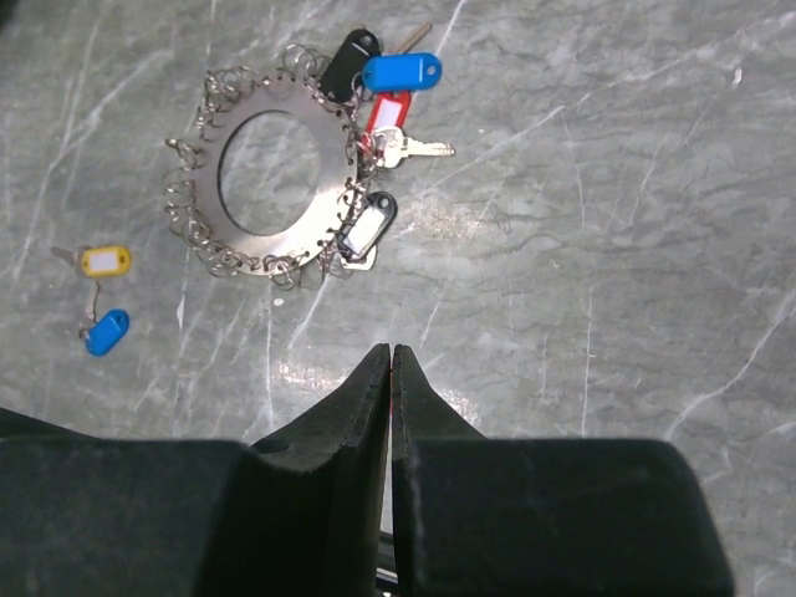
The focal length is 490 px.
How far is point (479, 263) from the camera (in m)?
0.285
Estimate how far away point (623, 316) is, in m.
0.258
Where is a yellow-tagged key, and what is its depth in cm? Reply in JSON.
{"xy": [101, 261], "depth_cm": 38.9}
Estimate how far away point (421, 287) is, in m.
0.298
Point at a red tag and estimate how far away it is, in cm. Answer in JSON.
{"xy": [391, 106], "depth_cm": 30.3}
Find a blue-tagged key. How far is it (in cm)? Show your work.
Location: (399, 71)
Edges: (362, 75), (441, 70)
Apparent size = √((441 - 362)² + (75 - 70)²) = 79 px
Physical size ≈ 5.1 cm
Distance from the camera = focal length × physical size / apparent size = 490 × 5.1 / 79 = 31.6 cm
